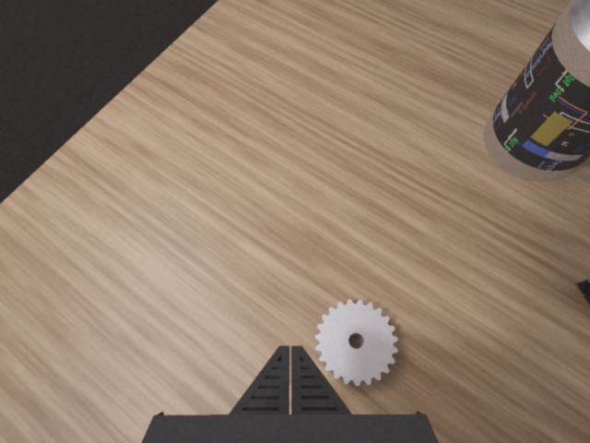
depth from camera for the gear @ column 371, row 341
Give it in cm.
The distance from the camera to the gear @ column 371, row 341 is 20.1 centimeters.
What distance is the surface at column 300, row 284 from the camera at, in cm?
The range from the camera to the surface at column 300, row 284 is 22.6 centimeters.
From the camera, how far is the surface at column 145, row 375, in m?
The surface at column 145, row 375 has a depth from the camera of 0.212 meters.
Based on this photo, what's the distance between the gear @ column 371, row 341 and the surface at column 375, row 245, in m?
The surface at column 375, row 245 lies at a distance from the gear @ column 371, row 341 of about 0.061 meters.
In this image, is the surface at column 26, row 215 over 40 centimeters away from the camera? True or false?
false
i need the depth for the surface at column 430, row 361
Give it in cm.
From the lens, the surface at column 430, row 361 is about 20.7 centimeters away.
